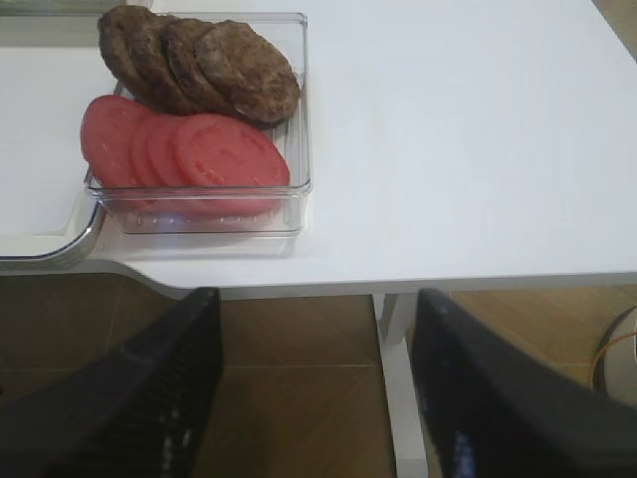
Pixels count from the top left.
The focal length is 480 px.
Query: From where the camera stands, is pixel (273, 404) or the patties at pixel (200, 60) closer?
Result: The nearer one is the patties at pixel (200, 60).
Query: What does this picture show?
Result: A clear container of brown patties and flat red round pieces sits on a white table, with two dark blurry gripper fingers in the foreground.
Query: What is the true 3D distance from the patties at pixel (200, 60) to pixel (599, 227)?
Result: I get 11.5 inches.
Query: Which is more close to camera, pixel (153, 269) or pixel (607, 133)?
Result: Pixel (153, 269) is closer.
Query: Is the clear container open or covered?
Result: Open at the top
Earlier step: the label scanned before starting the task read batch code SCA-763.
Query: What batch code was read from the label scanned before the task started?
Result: The batch code was SCA-763.
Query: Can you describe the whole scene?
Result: A white table holds a clear bin near its left side, with brown patties at the back and red round pieces in front. Most of the tabletop to the right is empty. Two dark, out-of-focus gripper fingers reach in from the bottom, with a brown floor visible below the table.
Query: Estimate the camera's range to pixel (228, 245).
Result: It's about 12.5 inches away.
